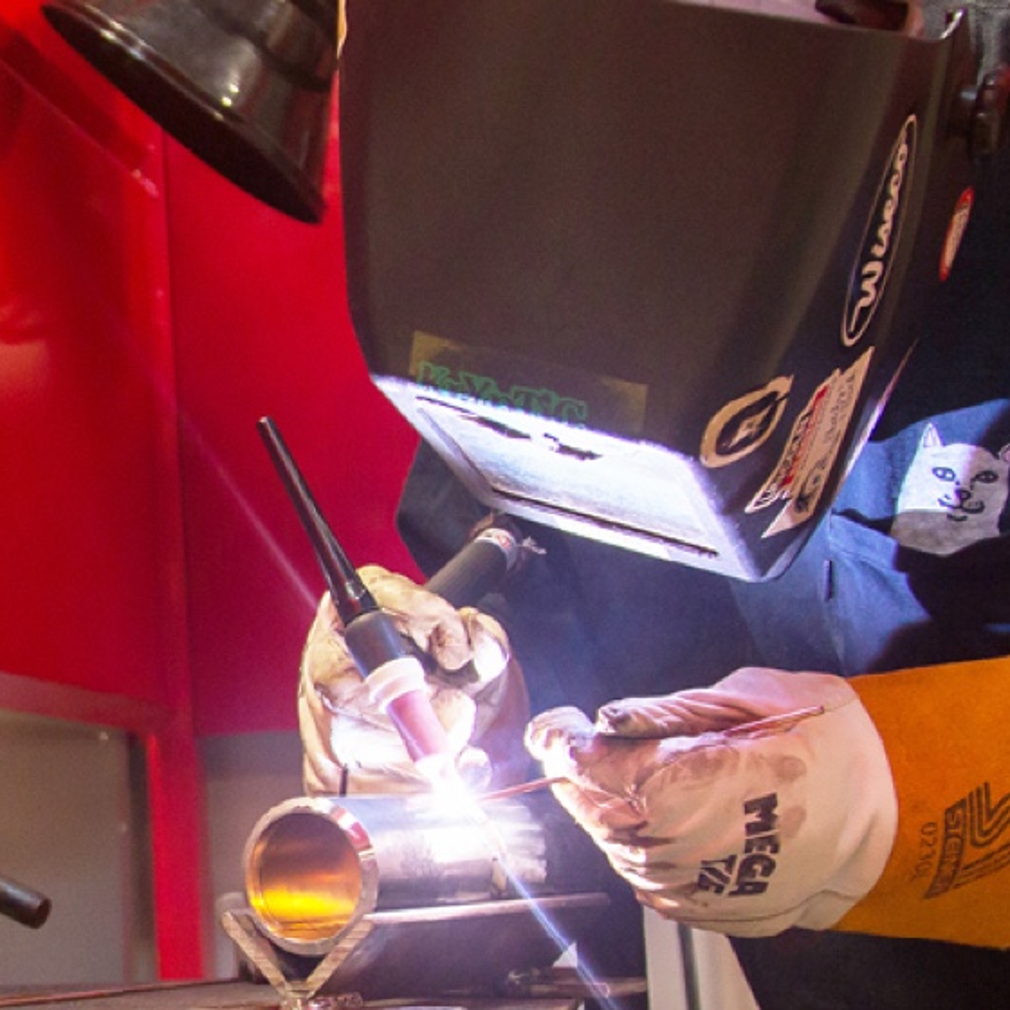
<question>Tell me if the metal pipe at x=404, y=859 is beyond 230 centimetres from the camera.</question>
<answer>No.</answer>
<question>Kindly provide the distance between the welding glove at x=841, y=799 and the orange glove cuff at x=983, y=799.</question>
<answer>Approximately 8.0 centimetres.</answer>
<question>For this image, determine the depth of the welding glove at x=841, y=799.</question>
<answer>Approximately 111.0 centimetres.</answer>
